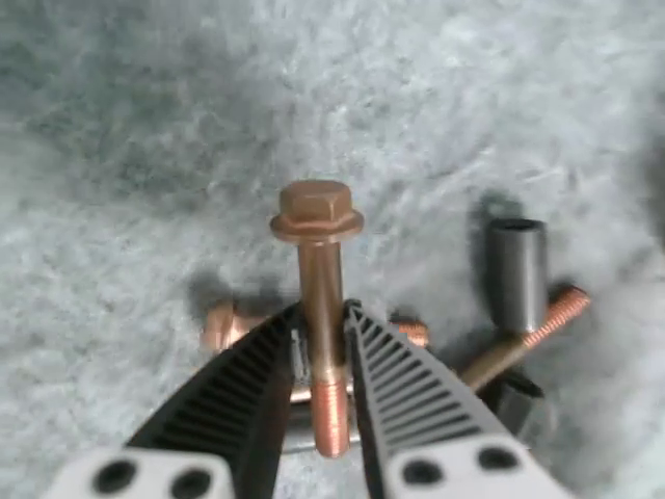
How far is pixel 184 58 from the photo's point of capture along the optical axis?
0.414 feet

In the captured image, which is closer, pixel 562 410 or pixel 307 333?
pixel 307 333

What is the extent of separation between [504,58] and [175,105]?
0.093 metres

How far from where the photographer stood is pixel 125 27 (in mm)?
123

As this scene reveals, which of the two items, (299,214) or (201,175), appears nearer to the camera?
(299,214)

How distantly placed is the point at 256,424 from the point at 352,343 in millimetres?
34

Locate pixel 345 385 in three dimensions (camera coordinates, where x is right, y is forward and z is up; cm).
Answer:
(0.3, 12.9, -3.7)

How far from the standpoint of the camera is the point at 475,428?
0.280ft

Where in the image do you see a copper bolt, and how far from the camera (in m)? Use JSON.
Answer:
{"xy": [317, 271], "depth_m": 0.116}

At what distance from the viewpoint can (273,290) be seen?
146 mm

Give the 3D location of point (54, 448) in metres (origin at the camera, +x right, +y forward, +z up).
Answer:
(-0.092, 0.154, -0.065)

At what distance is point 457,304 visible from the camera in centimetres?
15.3

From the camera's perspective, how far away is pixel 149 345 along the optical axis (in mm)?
148

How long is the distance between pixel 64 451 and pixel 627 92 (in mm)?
209

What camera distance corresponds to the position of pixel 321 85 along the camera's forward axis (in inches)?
5.16

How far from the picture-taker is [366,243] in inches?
5.71

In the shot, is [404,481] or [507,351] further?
[507,351]

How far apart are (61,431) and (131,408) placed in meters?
0.024
